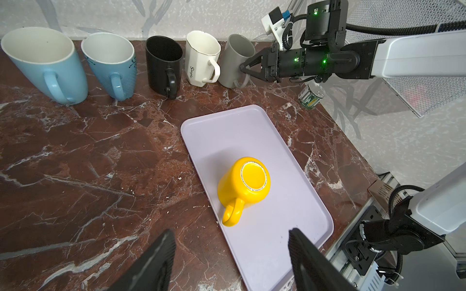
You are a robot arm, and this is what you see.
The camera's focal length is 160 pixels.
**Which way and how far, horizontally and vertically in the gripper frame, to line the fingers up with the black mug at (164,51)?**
To line the gripper up with the black mug at (164,51) in its own frame, it should move 16.0 centimetres to the left and 10.1 centimetres up.

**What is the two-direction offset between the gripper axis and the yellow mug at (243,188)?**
Move the gripper 2.2 centimetres to the right and 9.7 centimetres down.

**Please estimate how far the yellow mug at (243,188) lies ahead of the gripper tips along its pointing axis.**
I'd say 15.4 centimetres.

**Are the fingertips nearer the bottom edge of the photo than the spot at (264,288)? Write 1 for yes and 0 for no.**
0.

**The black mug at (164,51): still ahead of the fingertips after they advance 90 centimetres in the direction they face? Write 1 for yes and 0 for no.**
0

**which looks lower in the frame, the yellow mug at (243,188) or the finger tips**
The finger tips are lower in the frame.

